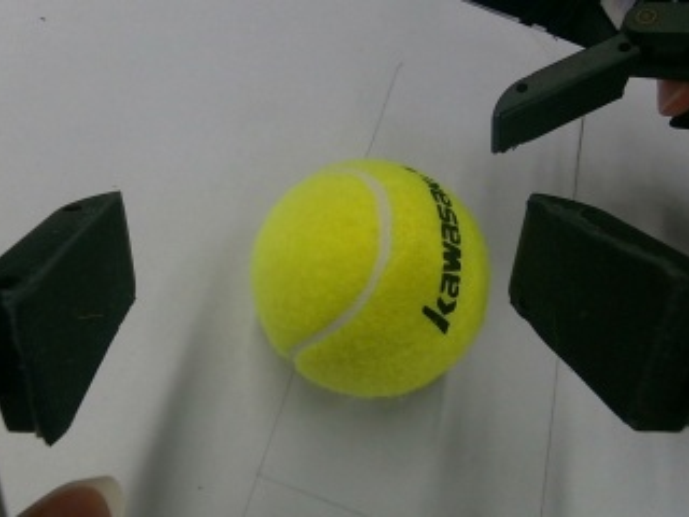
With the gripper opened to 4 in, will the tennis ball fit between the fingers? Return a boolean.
true
